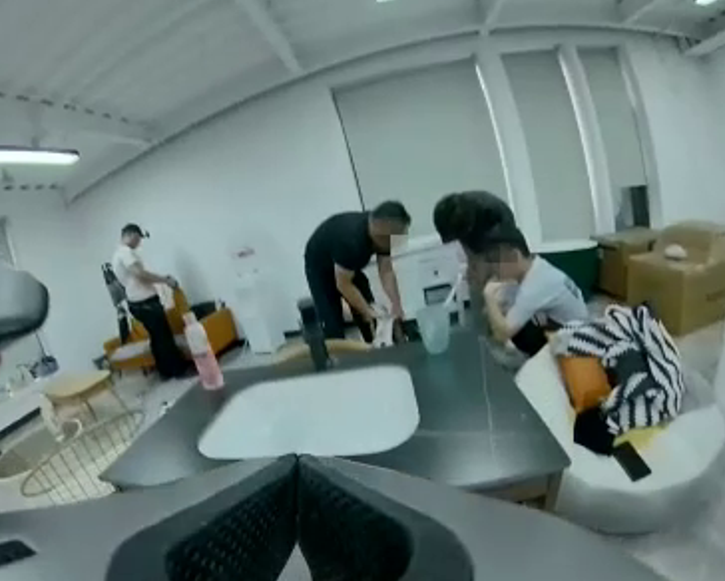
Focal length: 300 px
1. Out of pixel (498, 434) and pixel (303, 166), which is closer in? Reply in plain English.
pixel (498, 434)
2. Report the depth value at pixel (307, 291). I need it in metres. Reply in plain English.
Depth: 3.4 m.
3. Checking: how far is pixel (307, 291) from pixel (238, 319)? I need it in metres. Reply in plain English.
It comes to 0.9 m.
